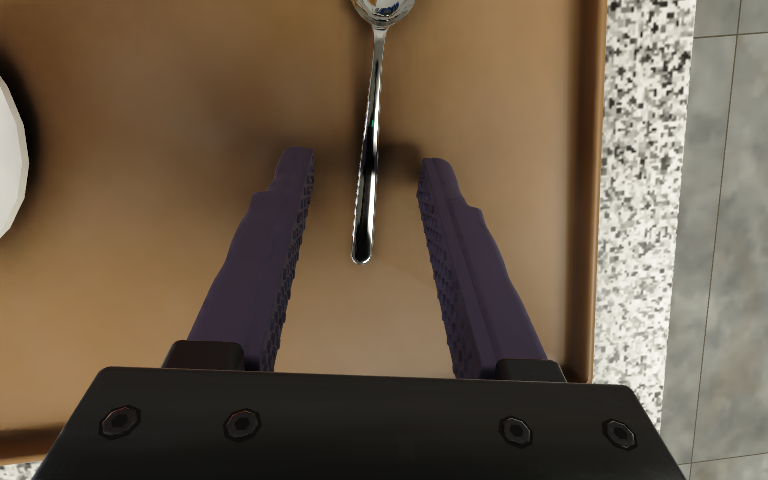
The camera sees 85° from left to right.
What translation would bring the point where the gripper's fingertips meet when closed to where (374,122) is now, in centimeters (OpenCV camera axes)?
(0.3, -1.9, -0.1)

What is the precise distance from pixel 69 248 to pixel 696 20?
131.7cm

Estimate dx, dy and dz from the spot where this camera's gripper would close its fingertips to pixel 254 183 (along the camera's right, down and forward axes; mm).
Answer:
(-48, 3, 11)

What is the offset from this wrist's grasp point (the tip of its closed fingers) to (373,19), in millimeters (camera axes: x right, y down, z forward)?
(3, -56, -8)

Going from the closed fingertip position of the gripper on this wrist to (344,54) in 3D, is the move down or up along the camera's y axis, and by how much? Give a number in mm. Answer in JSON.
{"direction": "up", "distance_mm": 47}

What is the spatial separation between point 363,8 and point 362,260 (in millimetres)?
99

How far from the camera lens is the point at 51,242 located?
0.177m

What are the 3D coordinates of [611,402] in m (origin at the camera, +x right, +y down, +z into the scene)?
(0.035, 0.025, 0.064)

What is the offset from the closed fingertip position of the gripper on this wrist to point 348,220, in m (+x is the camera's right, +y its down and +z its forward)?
(-0.009, 0.018, 0.018)

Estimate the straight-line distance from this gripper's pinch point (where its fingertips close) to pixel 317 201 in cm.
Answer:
2.8

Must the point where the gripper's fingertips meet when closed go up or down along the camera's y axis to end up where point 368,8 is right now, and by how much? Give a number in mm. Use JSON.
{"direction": "up", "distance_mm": 61}

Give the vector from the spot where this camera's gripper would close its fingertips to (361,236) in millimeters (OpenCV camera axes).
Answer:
(-3, 25, 17)

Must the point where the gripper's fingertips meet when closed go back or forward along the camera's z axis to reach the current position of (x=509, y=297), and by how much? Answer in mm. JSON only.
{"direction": "back", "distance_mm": 68}

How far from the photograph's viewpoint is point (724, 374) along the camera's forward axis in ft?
4.098

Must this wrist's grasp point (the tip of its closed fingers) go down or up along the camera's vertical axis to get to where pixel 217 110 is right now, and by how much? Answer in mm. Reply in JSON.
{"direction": "up", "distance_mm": 25}

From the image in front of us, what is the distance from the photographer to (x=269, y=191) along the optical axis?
12.7cm

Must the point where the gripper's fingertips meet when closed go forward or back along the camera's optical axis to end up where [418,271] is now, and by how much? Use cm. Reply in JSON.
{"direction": "forward", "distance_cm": 2.5}

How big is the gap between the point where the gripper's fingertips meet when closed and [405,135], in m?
0.026

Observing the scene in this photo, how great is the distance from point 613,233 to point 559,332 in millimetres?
53

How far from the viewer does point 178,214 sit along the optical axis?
17.8 cm
